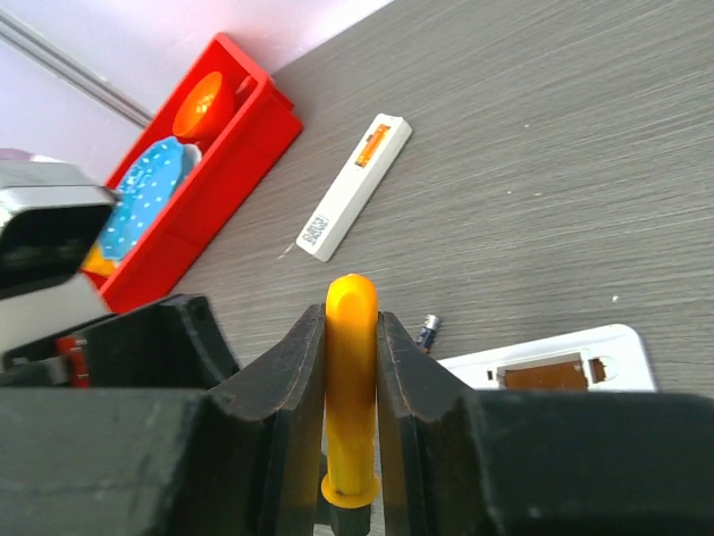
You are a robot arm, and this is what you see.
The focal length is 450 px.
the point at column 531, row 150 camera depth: 31.9 cm.
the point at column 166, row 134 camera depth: 71.0 cm.
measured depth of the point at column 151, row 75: 77.4 cm.
